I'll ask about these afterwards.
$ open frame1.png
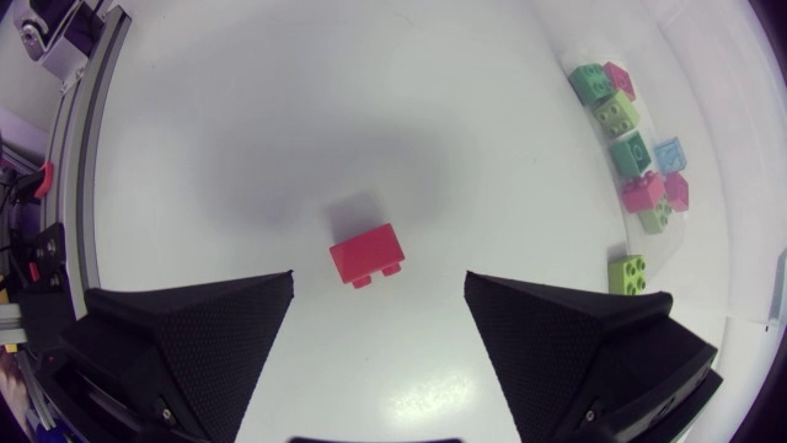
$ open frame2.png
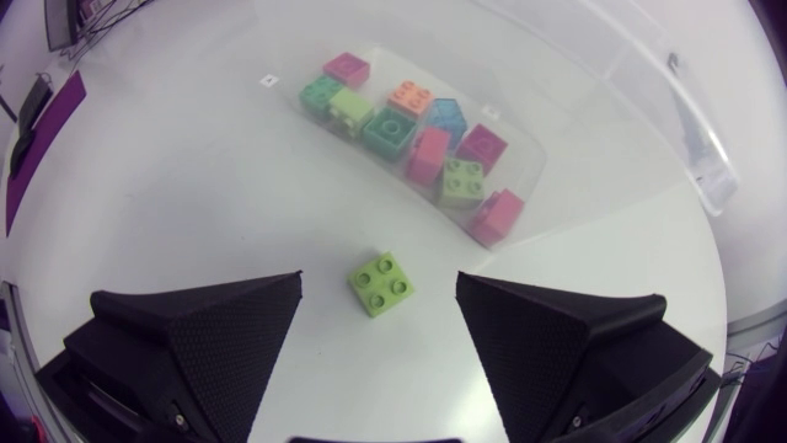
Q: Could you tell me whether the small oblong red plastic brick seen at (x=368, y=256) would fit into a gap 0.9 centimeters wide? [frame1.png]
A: no
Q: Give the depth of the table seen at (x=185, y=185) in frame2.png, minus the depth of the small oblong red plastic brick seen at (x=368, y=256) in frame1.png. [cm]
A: 7.2
